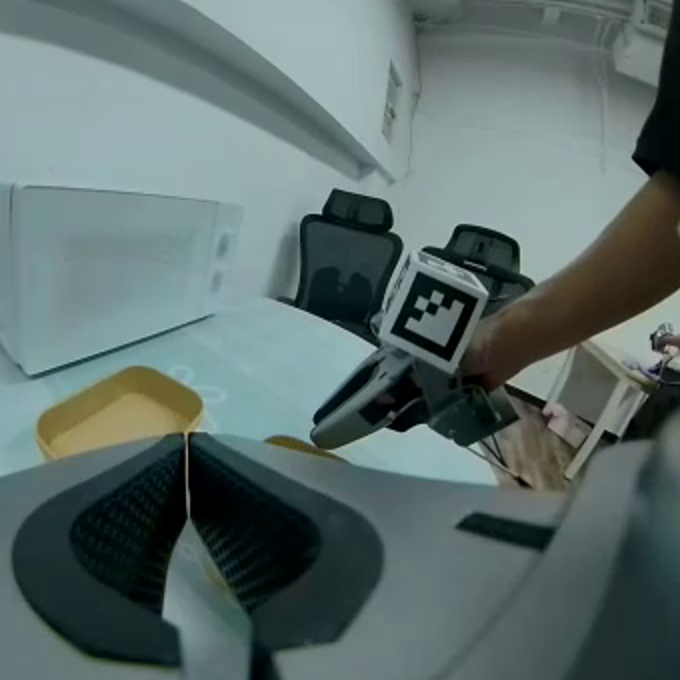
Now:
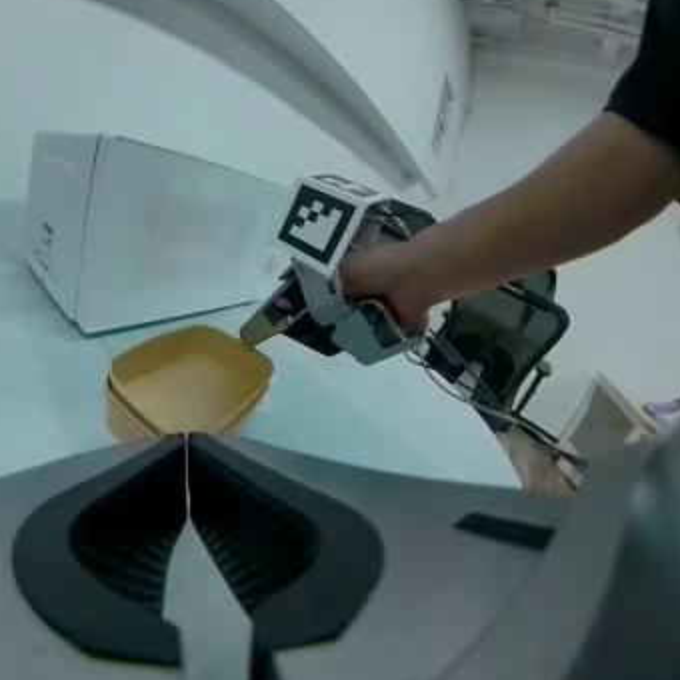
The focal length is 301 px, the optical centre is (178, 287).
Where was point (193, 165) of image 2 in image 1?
[115, 198]
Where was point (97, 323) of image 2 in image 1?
[41, 362]
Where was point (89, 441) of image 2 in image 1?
hidden
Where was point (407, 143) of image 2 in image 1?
[358, 135]
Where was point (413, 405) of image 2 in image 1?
hidden
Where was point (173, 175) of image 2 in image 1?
[94, 211]
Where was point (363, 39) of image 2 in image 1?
[300, 40]
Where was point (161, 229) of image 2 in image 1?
[91, 264]
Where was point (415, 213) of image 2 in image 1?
[370, 200]
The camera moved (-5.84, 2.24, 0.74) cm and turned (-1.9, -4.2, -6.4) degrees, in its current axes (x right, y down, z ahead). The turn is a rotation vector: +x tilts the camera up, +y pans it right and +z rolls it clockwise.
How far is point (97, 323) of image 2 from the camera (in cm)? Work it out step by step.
Same point in image 1: (41, 362)
Lens distortion: too large to triangulate
Depth by eye ~ 38.4 cm
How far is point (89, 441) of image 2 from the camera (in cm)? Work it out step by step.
Same point in image 1: hidden, so can't triangulate
Depth by eye ~ 25.1 cm
